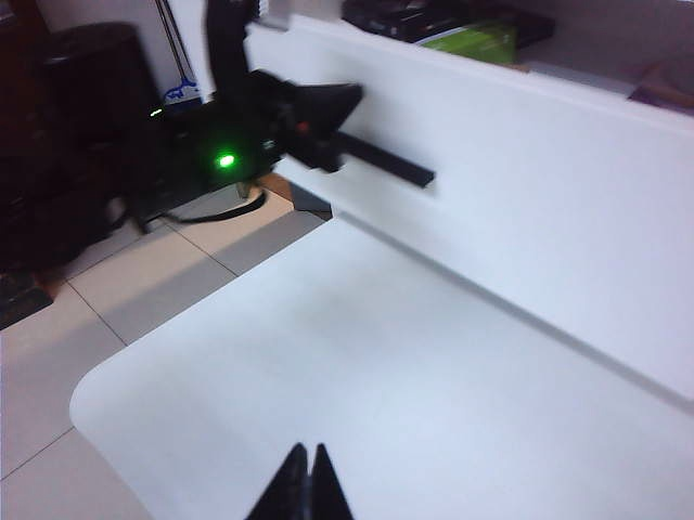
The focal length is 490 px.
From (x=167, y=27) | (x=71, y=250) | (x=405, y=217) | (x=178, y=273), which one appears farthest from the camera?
(x=167, y=27)

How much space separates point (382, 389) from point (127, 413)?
26.2 centimetres

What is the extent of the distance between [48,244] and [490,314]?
1.425 feet

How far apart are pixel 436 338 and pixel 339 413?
135mm

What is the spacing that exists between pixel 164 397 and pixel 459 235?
13.58 inches

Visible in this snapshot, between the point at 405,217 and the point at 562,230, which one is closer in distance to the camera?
the point at 562,230

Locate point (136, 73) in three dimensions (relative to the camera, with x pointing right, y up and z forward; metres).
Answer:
(-0.125, 0.107, 0.285)

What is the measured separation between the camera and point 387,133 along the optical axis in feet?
1.41

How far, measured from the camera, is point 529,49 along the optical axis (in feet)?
2.11

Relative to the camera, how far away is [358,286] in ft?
2.00

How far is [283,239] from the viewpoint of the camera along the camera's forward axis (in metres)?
1.93

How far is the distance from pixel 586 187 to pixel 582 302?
0.345 feet

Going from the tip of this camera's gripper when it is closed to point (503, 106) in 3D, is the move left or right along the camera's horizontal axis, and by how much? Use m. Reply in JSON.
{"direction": "right", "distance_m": 0.111}

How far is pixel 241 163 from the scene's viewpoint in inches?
13.62

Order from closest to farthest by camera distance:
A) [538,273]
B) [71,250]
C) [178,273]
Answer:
[71,250], [538,273], [178,273]

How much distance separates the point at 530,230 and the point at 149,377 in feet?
1.38

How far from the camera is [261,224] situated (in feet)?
6.60

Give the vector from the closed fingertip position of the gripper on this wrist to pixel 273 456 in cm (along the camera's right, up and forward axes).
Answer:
(-6.5, -14.7, 36.4)

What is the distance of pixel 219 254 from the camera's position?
190.1cm

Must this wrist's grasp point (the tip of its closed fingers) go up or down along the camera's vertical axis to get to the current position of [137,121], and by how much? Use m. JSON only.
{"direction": "up", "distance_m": 0.118}

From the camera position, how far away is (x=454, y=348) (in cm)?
53.0

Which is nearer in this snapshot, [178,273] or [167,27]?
[178,273]

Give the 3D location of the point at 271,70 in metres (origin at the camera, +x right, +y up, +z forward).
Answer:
(-0.082, 0.190, 0.500)

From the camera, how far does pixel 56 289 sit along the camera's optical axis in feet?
5.99

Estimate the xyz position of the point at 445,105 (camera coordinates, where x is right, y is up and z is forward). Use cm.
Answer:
(6.8, 11.4, 36.8)

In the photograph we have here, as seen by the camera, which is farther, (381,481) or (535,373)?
(535,373)

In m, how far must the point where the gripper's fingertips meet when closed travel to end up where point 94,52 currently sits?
0.26
